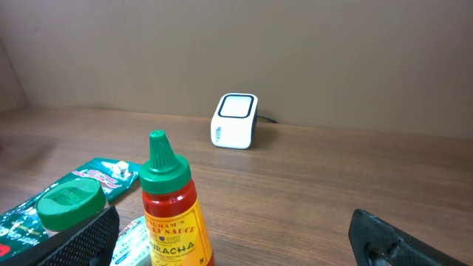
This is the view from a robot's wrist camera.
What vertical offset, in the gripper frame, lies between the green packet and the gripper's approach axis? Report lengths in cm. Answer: 18.1 cm down
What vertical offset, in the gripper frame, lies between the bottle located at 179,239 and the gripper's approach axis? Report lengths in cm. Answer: 9.2 cm down
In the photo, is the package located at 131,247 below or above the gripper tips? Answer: below
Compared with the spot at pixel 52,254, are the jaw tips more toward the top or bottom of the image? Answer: top
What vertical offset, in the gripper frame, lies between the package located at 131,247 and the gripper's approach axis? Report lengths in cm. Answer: 15.2 cm down
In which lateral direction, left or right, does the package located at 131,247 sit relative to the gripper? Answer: left
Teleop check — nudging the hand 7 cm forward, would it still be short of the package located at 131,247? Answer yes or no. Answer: yes
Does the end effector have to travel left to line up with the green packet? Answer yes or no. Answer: yes
